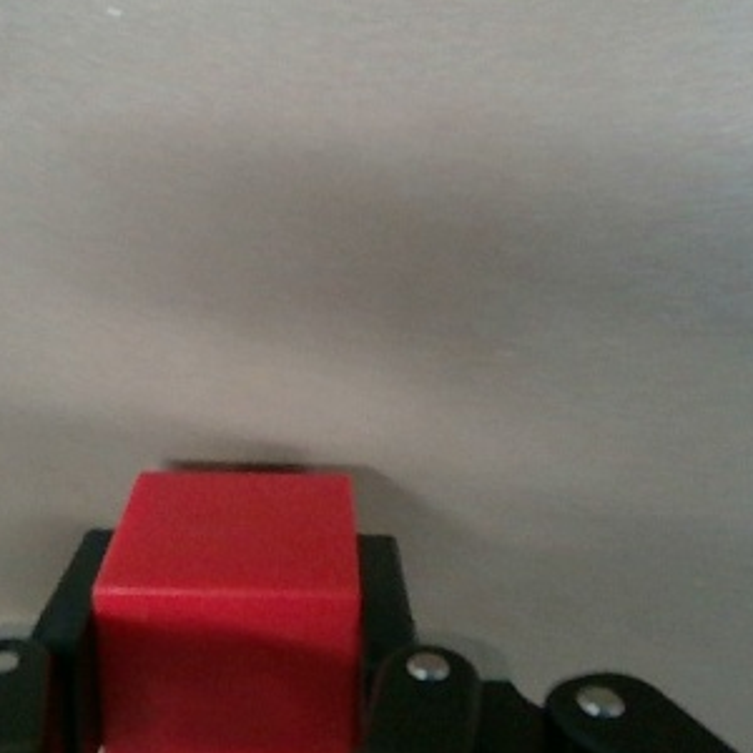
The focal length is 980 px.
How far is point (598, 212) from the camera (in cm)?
14.8
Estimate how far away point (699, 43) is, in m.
0.142
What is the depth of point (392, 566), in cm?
14.8
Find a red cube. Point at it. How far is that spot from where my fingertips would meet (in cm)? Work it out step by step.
Where the fingertips would meet: pixel (237, 632), depth ≈ 16.4 cm
Red cube: pixel (227, 586), depth ≈ 12.2 cm
Ahead = object depth − fingertip depth = 12.2 − 16.4 = -4.2 cm
Right of the fingertips ≈ 0.1 cm
Down from the fingertips ≈ -2.2 cm
Distance = √(ahead² + right² + down²) = √((-4.2)² + 0.1² + (-2.2)²) = 4.7 cm
